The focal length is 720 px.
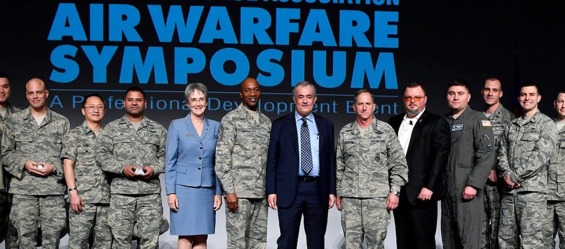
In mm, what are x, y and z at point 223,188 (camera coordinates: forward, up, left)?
(4682, -417, 385)

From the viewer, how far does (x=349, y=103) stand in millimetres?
7443

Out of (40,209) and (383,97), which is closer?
(40,209)

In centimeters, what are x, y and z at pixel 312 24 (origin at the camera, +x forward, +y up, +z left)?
(738, 102, -30)

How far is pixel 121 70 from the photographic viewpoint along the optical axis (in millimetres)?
6953

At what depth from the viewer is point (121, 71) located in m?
6.95

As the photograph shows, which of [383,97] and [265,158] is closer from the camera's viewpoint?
[265,158]

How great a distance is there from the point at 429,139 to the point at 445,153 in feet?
0.47

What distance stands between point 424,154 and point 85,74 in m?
3.58

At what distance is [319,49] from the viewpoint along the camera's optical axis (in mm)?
7390

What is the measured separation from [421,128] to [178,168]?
165cm

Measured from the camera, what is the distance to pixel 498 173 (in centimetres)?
514

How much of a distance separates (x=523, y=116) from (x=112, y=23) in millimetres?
3893

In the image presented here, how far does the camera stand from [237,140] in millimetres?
4738

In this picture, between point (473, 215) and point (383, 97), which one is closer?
point (473, 215)

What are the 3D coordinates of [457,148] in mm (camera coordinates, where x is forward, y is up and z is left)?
(5032, -162, -1177)

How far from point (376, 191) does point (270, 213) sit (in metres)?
2.61

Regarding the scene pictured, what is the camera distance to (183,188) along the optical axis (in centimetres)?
473

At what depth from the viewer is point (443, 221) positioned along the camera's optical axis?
5.17m

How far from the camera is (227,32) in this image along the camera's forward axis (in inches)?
283

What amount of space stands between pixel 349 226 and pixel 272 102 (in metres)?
2.65
